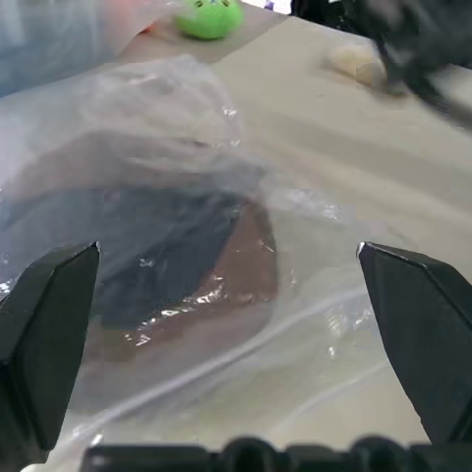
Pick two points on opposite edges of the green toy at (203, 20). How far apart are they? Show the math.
Physical size ≈ 9.7 cm
Edges: (174, 20), (242, 20)
Size in the image = 242 − 174 = 68 px
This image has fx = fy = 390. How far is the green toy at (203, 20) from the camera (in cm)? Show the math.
Depth = focal length × physical size ÷ size in the image = 390 × 9.7 ÷ 68 = 55.6 cm
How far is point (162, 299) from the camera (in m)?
0.216
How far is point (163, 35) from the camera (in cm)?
54.3
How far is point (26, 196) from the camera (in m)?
0.279
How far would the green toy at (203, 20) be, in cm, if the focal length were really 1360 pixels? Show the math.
Depth = focal length × physical size ÷ size in the image = 1360 × 9.7 ÷ 68 = 194.0 cm
